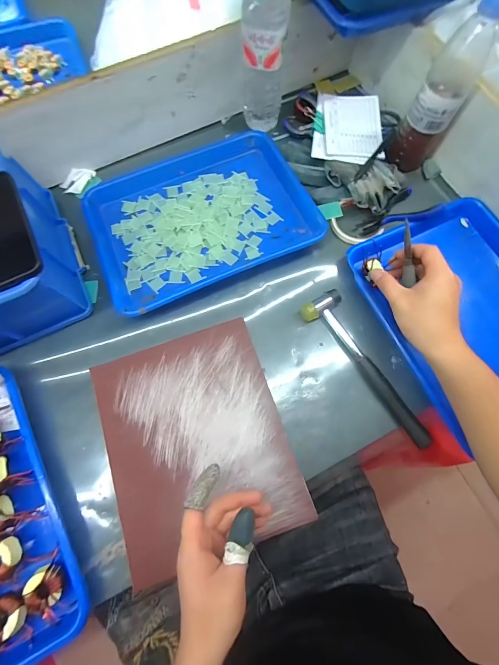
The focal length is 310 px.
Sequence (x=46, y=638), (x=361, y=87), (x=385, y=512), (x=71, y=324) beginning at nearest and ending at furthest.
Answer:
(x=46, y=638) < (x=71, y=324) < (x=361, y=87) < (x=385, y=512)

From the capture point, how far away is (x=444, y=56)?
39.6cm

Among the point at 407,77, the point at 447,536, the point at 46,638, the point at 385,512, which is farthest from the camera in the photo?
the point at 385,512

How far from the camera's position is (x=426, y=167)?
53.0 centimetres

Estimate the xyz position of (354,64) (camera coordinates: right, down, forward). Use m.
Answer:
(0.197, -0.506, 0.581)

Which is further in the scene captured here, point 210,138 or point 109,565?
point 210,138

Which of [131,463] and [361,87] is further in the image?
[361,87]

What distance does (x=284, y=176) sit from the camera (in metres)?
0.510

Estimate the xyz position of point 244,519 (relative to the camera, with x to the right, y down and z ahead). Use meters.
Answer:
(-0.005, 0.184, 0.304)

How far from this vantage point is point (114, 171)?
53.8cm

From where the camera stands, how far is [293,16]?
485mm

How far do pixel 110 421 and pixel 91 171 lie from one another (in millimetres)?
421

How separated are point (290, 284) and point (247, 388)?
17.1 cm

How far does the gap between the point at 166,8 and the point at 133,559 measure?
2.641 feet

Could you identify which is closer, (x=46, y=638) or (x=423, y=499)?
(x=46, y=638)

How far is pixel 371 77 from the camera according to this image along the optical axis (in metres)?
0.565

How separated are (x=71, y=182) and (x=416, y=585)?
4.278 ft

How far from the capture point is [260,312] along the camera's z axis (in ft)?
1.512

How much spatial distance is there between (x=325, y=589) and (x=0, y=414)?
50.2 cm

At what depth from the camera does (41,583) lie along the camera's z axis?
13.32 inches

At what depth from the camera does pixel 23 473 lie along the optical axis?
0.375m

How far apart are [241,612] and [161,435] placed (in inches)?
8.10

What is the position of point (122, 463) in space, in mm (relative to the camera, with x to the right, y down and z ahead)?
(-165, 171, 401)
